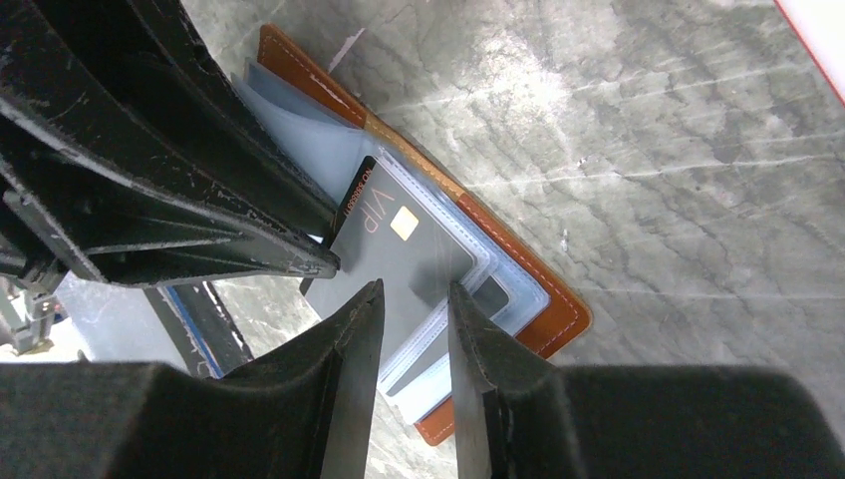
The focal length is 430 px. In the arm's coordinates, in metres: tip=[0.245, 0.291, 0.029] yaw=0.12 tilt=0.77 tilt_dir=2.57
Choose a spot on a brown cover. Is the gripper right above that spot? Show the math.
Brown cover: pixel (561, 321)
Spot straight below the gripper: (434, 277)
Offset right in the image ≈ 0.046 m
Offset up in the image ≈ -0.005 m
Image right, in the arm's axes = (cos(yaw), sin(yaw)) = (cos(0.12), sin(0.12)) = (0.993, 0.120)
Image up, in the arm's axes = (-sin(yaw), cos(yaw)) = (-0.120, 0.993)
Move = offset right * image right + offset up * image up = 0.046 * (0.993, 0.120) + (-0.005) * (-0.120, 0.993) = (0.046, 0.001) m
New position = tip + move = (0.245, 0.291) + (0.046, 0.001) = (0.291, 0.292) m
Distance to move = sqrt(0.046^2 + 0.001^2) = 0.046 m
Lined up (within 0.02 m)? 0.046 >= 0.02, so no
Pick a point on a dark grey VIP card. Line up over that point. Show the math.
Dark grey VIP card: pixel (395, 244)
Spot straight below the gripper: (434, 277)
Offset right in the image ≈ -0.018 m
Offset up in the image ≈ 0.009 m
Image right, in the arm's axes = (cos(yaw), sin(yaw)) = (cos(0.12), sin(0.12)) = (0.993, 0.120)
Image up, in the arm's axes = (-sin(yaw), cos(yaw)) = (-0.120, 0.993)
Move = offset right * image right + offset up * image up = -0.018 * (0.993, 0.120) + 0.009 * (-0.120, 0.993) = (-0.019, 0.007) m
New position = tip + move = (0.245, 0.291) + (-0.019, 0.007) = (0.226, 0.298) m
Distance to move = sqrt((-0.019)^2 + 0.007^2) = 0.02025 m
Lined up already (within 0.02 m)? 0.02025 >= 0.02, so no
